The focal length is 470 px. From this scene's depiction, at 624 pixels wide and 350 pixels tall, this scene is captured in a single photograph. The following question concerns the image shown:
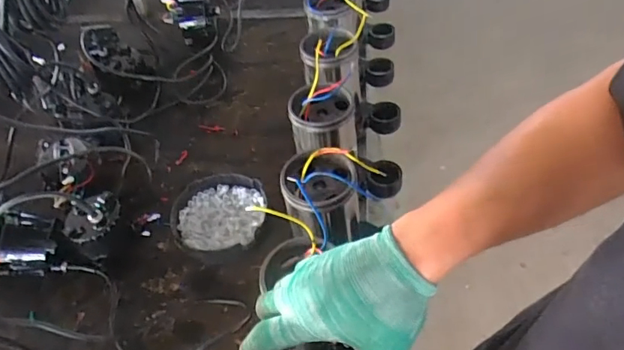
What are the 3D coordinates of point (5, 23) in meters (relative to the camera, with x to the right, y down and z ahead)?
(-0.344, -0.170, 0.533)

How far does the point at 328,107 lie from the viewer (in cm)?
66.1

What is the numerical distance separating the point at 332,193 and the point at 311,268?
6.71 inches

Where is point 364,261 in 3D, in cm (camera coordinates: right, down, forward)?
(4.2, 6.9, 37.6)

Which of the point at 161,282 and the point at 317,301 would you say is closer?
the point at 317,301

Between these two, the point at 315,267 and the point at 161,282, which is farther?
the point at 161,282

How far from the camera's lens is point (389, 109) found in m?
0.840

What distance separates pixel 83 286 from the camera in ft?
2.282

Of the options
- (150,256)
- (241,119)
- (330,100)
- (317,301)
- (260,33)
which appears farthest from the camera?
(260,33)

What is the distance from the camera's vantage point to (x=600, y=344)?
25.4cm

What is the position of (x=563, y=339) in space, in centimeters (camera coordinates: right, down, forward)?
(15.0, 9.9, 28.4)

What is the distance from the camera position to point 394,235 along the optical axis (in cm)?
38.1

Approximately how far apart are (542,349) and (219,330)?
44.4cm

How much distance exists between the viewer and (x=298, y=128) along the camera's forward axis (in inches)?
25.40

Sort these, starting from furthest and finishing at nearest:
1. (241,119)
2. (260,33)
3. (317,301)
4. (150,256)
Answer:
(260,33) > (241,119) > (150,256) > (317,301)

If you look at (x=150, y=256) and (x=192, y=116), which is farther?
(x=192, y=116)

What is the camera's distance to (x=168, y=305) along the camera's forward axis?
67.0 centimetres

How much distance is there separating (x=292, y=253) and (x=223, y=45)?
2.284 ft

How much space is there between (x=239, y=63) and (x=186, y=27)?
157mm

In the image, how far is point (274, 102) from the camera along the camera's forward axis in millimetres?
940

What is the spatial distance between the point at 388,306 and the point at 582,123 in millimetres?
216

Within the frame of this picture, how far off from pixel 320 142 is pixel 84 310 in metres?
0.410

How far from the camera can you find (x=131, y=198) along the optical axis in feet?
2.574
